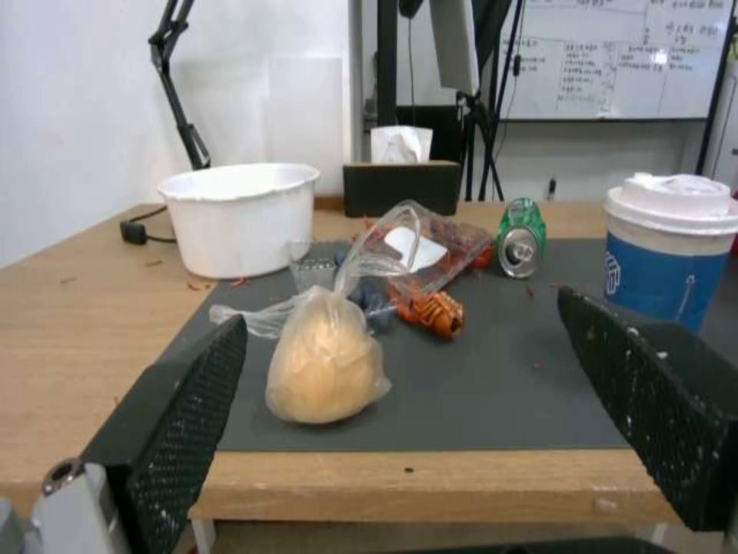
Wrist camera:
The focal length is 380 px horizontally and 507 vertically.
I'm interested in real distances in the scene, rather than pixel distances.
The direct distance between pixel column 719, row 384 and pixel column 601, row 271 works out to 517mm.
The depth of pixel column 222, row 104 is 808mm.
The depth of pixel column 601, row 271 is 517mm.
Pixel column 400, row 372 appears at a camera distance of 338mm.
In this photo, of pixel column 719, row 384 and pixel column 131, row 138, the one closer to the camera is pixel column 719, row 384.
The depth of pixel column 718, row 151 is 2501mm.
